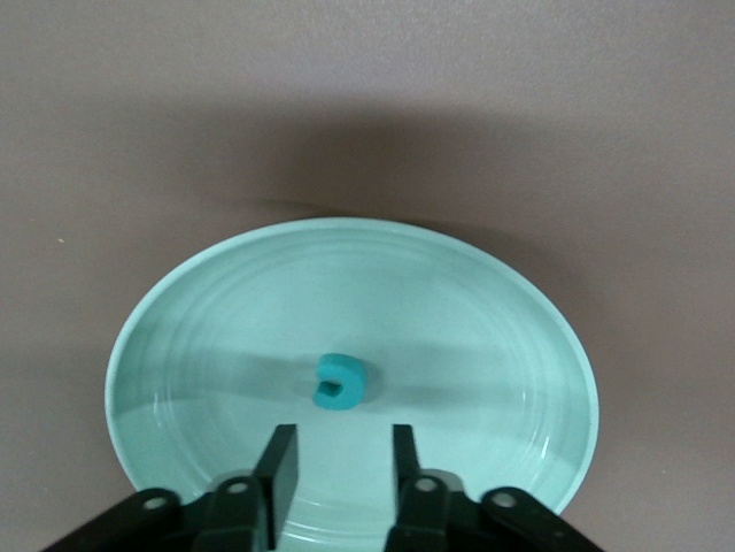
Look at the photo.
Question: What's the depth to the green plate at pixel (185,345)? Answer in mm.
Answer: 182 mm.

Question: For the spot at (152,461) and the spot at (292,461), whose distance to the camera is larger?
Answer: The spot at (152,461).

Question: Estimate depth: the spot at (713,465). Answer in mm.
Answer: 216 mm.

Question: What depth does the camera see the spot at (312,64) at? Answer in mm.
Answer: 144 mm.

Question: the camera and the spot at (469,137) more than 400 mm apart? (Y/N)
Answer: N.

